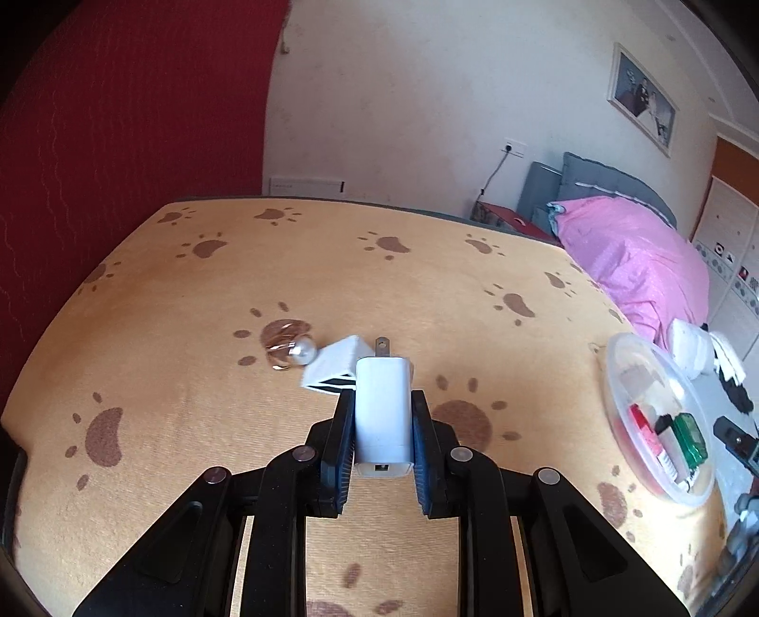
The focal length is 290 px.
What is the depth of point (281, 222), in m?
0.351
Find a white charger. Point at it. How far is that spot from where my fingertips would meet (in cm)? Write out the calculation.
Where the fingertips would meet: at (379, 399), depth ≈ 13.1 cm
White charger: at (383, 378), depth ≈ 11.0 cm
Forward = object depth - fingertip depth = 11.0 - 13.1 = -2.1 cm
Right of the fingertips ≈ 0.2 cm
Down from the fingertips ≈ -1.4 cm
Straight-line distance = √(forward² + right² + down²) = √((-2.1)² + 0.2² + (-1.4)²) = 2.5 cm
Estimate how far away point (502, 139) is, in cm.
135.2
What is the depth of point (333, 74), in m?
1.053
